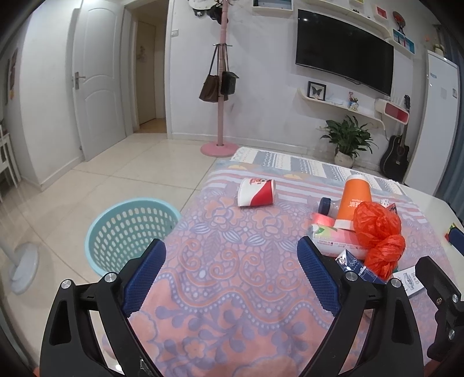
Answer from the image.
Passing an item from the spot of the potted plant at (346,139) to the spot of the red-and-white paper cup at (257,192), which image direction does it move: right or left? left
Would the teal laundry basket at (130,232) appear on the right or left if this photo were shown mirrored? right
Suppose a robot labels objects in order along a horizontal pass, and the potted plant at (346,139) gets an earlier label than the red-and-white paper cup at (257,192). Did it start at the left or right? right
